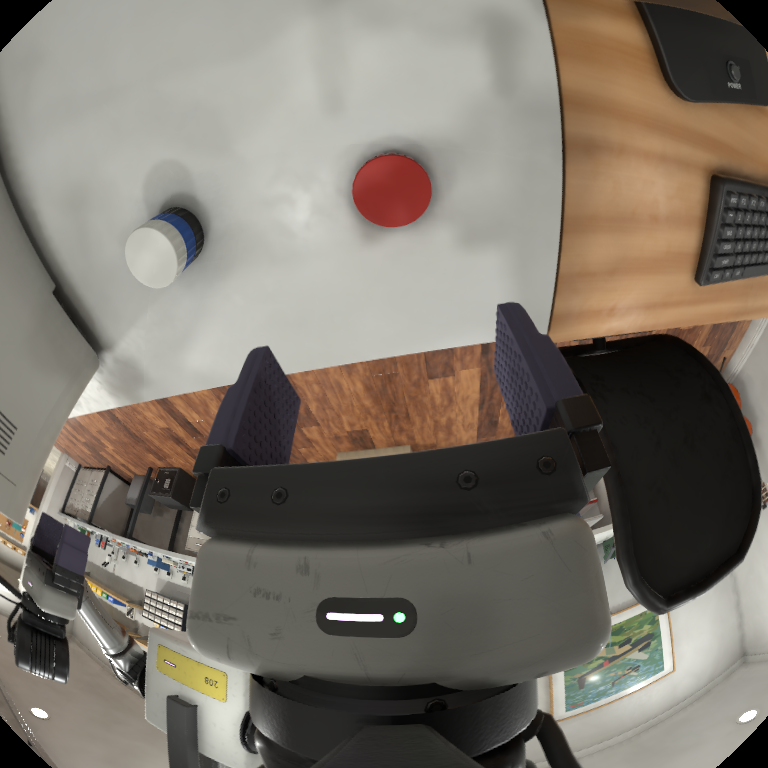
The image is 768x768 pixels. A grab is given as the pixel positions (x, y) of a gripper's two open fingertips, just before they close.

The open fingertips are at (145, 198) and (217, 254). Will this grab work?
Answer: Yes

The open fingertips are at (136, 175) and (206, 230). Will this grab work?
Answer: No

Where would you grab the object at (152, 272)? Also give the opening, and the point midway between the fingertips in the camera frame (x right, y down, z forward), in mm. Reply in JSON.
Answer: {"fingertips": [[147, 207], [193, 275]], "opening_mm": 75, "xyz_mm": [-174, -115, 188]}

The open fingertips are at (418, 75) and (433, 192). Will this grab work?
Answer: No

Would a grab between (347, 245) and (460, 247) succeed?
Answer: No

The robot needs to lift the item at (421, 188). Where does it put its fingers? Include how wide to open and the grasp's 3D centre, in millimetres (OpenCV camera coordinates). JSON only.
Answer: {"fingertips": [[338, 197], [445, 183]], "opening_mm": 76, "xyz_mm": [6, -136, 184]}

